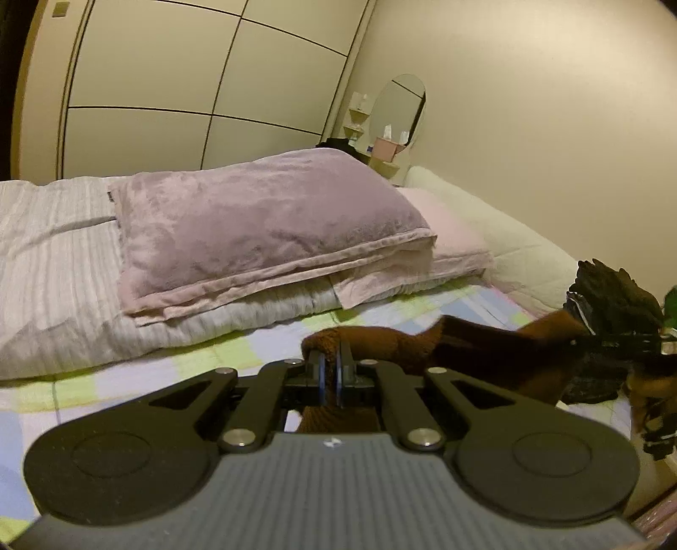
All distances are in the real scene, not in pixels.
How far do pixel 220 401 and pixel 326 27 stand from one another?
2136 millimetres

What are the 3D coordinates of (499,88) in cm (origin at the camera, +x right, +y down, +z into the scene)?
(85.6, -92.6, 124.2)

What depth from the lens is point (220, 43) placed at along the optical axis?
129.7cm

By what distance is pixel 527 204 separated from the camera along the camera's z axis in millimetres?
1243

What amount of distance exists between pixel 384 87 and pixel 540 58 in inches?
39.71

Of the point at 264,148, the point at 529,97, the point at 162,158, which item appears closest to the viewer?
the point at 529,97

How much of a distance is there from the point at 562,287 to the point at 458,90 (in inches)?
46.02

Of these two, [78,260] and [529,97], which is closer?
[78,260]

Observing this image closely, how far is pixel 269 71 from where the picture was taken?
1.539 m

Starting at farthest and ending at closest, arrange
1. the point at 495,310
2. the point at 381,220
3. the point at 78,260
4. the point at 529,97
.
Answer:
the point at 529,97
the point at 495,310
the point at 381,220
the point at 78,260

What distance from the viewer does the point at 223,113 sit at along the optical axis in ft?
5.062

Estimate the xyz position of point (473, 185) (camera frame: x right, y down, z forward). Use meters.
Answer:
(0.716, -0.428, 1.445)

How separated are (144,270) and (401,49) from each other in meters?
1.964

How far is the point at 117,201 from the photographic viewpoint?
55.1 cm

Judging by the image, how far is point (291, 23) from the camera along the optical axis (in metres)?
1.420

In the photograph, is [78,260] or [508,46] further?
[508,46]

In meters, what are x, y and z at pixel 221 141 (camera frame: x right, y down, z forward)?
(-0.641, -0.740, 1.635)

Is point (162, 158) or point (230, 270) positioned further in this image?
point (162, 158)

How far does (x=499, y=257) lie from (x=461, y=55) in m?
1.187

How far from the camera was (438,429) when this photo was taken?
0.061m

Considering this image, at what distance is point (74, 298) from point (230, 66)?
1587mm

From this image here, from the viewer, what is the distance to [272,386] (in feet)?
0.274

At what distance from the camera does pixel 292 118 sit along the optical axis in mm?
1799
